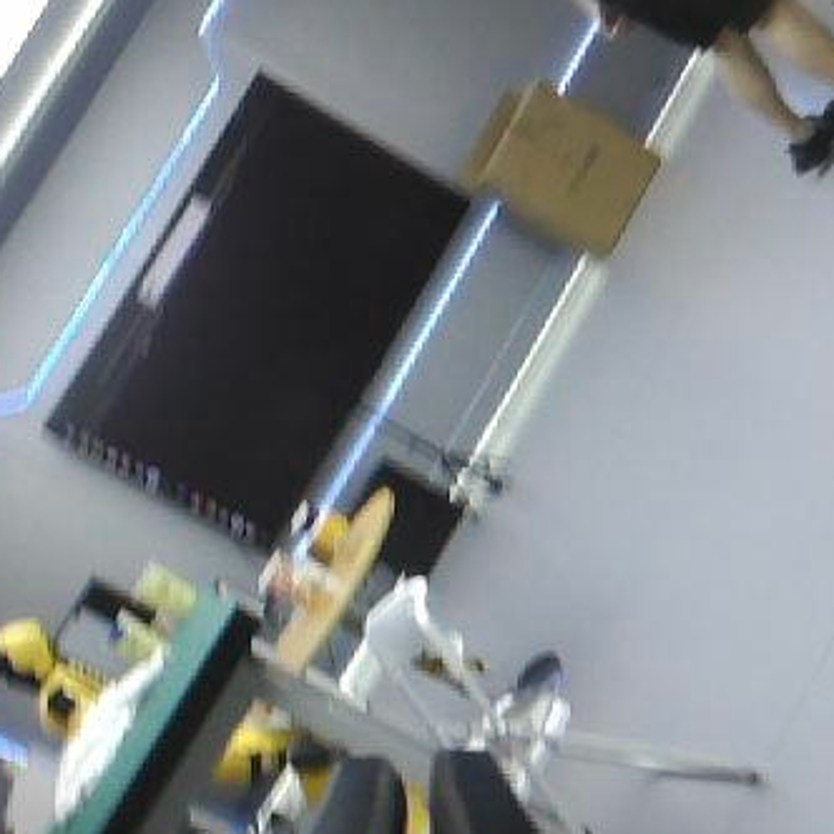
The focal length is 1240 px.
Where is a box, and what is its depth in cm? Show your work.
Position in the image: (568, 172)
Endpoints: (488, 128), (636, 208)
Apparent span = √((636 - 488)² + (208 - 128)²) = 168 px
Physical span ≈ 81.0 cm
Distance from the camera = focal length · physical span / apparent span = 1240 · 81.0 / 168 = 597.9 cm
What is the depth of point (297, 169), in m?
6.01
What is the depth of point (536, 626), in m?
4.66
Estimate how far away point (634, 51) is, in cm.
616.5
